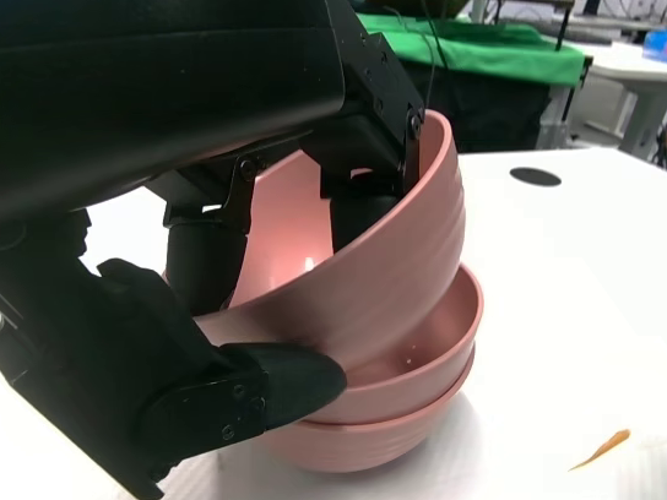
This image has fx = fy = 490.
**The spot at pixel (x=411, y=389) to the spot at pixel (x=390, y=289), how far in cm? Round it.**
6

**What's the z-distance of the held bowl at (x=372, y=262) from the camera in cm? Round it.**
12

